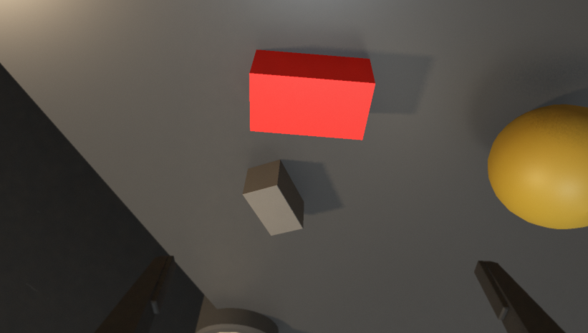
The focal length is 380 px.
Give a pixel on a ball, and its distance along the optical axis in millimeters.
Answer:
[547, 166], 182 millimeters

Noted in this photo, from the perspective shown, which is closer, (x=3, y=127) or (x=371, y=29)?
(x=371, y=29)

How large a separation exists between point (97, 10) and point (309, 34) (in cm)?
11.1

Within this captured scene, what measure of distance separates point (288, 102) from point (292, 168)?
75 mm

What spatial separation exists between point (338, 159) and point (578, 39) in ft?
0.470

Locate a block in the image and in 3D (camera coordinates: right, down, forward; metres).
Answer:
(310, 94), at (0.008, -0.037, 0.192)

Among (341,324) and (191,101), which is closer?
(191,101)

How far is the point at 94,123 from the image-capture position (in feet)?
0.803

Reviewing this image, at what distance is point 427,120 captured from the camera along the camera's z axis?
23.1 cm

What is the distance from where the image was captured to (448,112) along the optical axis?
0.743ft

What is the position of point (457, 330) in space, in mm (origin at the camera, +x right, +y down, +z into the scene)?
(171, 171, 399)

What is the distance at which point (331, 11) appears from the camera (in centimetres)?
19.1

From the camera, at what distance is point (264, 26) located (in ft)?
0.649

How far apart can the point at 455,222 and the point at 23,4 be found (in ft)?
1.007

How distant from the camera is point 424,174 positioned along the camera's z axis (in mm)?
259

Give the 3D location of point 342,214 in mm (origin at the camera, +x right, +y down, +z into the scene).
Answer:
(37, 36, 290)

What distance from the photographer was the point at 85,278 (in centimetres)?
66.0

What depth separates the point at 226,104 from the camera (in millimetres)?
231

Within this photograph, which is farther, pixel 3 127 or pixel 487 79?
pixel 3 127
